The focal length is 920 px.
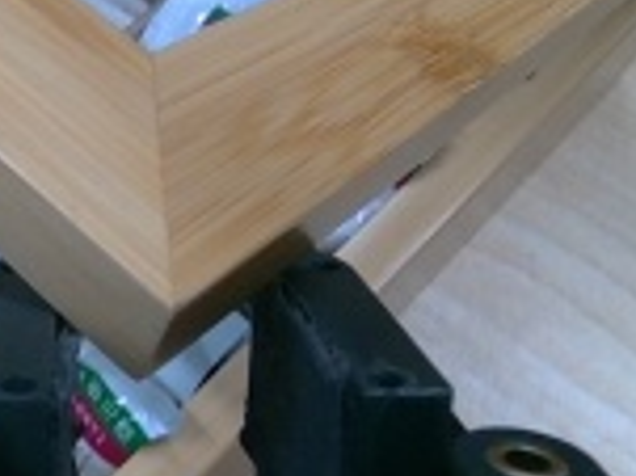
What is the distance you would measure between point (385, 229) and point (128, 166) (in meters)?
0.098

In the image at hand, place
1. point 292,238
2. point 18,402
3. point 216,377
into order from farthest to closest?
point 216,377 → point 292,238 → point 18,402

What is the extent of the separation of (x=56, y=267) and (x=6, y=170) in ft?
0.035

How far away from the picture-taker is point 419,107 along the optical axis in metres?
0.109

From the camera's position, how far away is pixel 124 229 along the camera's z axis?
82 millimetres

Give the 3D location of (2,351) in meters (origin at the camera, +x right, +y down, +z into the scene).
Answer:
(-0.028, 0.010, 0.078)

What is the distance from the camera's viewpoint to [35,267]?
3.47 inches

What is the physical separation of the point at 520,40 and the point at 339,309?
0.207 ft

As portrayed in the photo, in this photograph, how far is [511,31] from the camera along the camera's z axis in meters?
0.136

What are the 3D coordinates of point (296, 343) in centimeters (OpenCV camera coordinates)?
(-0.2, 1.0, 8.6)

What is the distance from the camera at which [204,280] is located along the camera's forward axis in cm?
8.1

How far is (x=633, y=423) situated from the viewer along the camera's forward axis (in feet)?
0.866

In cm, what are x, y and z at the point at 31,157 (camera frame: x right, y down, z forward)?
(-2.7, -0.8, 8.3)

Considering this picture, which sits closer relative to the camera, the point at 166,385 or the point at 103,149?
the point at 103,149

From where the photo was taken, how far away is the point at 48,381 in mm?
74

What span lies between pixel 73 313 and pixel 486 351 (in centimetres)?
19.1

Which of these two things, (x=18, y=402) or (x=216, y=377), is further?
(x=216, y=377)

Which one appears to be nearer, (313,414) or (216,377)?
(313,414)

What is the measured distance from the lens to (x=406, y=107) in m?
0.108

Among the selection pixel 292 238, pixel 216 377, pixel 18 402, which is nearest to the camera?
pixel 18 402

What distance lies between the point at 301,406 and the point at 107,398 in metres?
0.090

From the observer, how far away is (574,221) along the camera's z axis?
0.288 m
